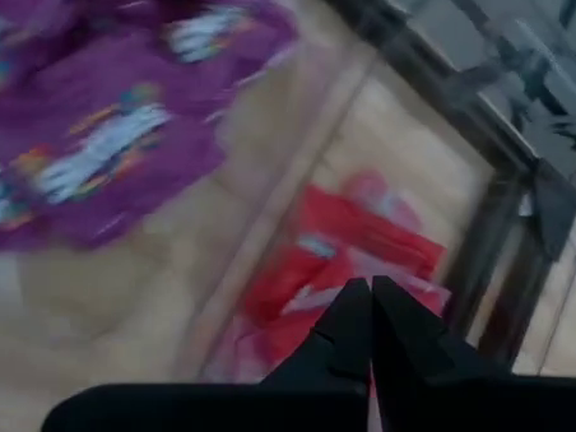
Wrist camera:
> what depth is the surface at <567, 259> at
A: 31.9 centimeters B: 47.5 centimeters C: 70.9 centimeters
A
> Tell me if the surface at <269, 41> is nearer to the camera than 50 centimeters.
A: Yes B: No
A
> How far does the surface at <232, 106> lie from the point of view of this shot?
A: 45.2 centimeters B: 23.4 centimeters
B
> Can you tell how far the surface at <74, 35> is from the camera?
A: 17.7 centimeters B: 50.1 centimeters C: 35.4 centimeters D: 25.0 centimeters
A
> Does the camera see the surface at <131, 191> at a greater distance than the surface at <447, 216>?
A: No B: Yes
A
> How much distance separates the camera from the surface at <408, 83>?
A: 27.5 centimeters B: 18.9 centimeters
A
